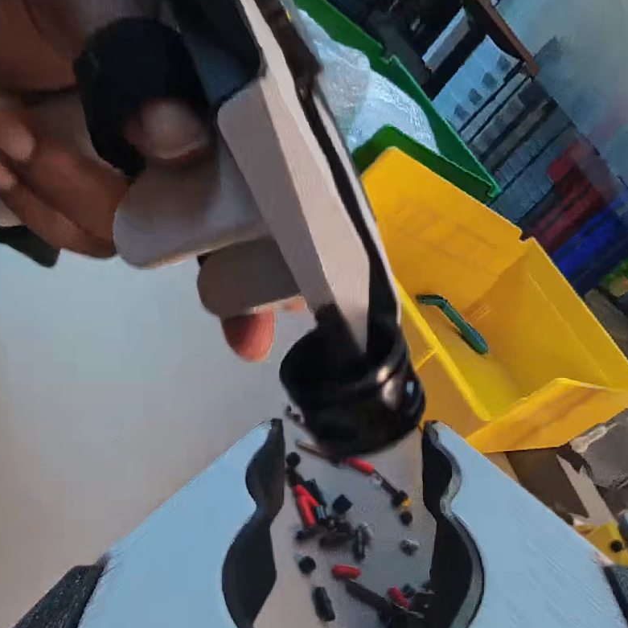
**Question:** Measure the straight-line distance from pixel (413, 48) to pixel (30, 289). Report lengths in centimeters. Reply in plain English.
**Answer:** A straight line from pixel (413, 48) to pixel (30, 289) would be 552.8 centimeters long.

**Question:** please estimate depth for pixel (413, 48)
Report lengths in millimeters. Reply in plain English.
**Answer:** The z-distance from the camera to pixel (413, 48) is 5447 millimeters.

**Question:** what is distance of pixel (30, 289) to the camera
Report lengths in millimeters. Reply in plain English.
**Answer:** Relative to the camera, pixel (30, 289) sits at a depth of 303 millimeters.

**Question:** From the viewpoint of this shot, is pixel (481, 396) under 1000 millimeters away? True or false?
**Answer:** true

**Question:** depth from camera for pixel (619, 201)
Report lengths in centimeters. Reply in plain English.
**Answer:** Measured from the camera, pixel (619, 201) is 490.5 centimeters away.

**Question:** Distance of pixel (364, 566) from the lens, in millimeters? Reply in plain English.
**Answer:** The distance between the lens and pixel (364, 566) is 307 millimeters.

